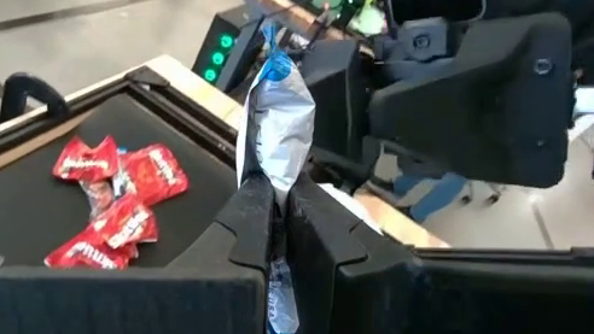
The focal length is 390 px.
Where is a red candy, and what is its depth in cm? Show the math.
Pixel: (124, 224)
Edges: (110, 245), (147, 207)
Span in pixels = √((147 - 110)² + (245 - 207)²) = 53 px
True span ≈ 6.2 cm
Depth = focal length · true span / span in pixels = 390 · 6.2 / 53 = 45.6 cm
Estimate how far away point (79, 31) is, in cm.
239.2
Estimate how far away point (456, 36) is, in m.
0.180
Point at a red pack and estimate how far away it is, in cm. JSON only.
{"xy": [87, 164], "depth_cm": 50.2}
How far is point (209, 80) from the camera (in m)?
2.343
